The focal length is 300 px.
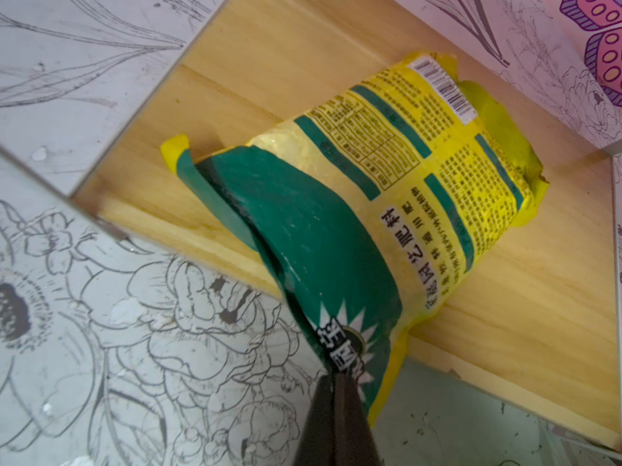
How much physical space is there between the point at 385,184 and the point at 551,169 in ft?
0.524

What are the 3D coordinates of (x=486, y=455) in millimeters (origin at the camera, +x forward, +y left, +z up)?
(170, -105, -122)

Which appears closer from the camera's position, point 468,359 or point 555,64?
point 468,359

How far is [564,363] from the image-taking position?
157 millimetres

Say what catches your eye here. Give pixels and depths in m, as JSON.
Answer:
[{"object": "shelf", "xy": [242, 57], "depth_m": 0.151}, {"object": "fertilizer bag", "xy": [403, 185], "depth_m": 0.119}]

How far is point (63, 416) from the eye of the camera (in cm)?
13.1

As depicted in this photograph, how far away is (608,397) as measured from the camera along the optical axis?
159mm

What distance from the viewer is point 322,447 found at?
0.221 ft

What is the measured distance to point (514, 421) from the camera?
17.9 centimetres

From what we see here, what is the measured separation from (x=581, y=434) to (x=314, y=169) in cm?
19.4

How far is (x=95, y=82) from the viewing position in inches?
6.53

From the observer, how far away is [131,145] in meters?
0.127

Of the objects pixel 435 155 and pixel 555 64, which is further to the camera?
pixel 555 64

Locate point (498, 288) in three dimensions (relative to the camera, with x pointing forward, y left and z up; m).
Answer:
(0.157, -0.105, -0.029)

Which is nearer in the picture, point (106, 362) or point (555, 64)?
point (106, 362)

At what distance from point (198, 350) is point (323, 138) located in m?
0.109

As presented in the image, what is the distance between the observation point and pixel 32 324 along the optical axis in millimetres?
136

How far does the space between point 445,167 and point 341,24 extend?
0.356 ft
